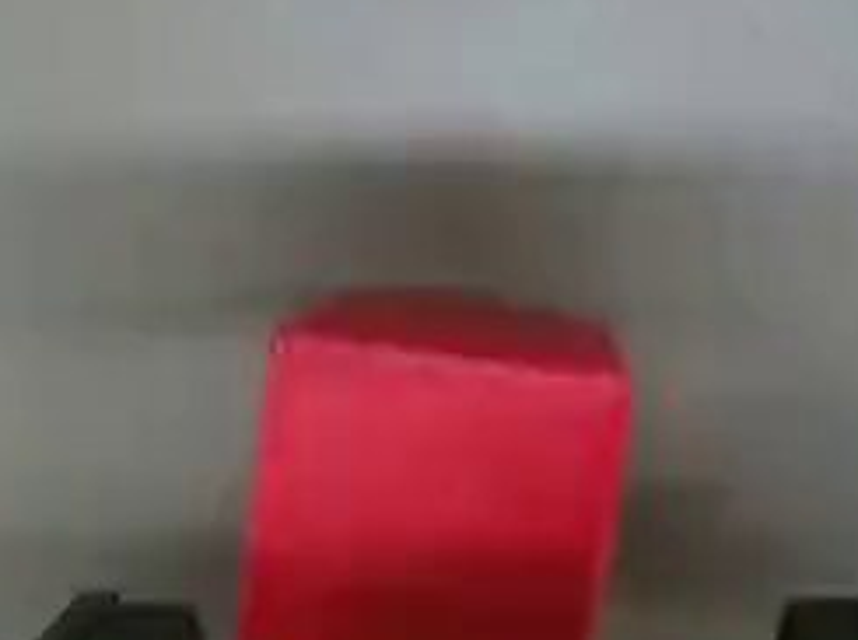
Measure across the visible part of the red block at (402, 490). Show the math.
True size ≈ 4.9 cm
Edges: (252, 471), (617, 519)
Size in the image = √((617 - 252)² + (519 - 471)²) = 368 px
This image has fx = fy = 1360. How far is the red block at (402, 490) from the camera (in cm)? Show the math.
Depth = focal length · true size / size in the image = 1360 · 4.9 / 368 = 18.1 cm
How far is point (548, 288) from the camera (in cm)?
23.0
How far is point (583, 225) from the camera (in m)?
0.229
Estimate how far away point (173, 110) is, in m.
0.226
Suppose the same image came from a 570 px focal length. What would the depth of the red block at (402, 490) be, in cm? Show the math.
Depth = focal length · true size / size in the image = 570 · 4.9 / 368 = 7.6 cm
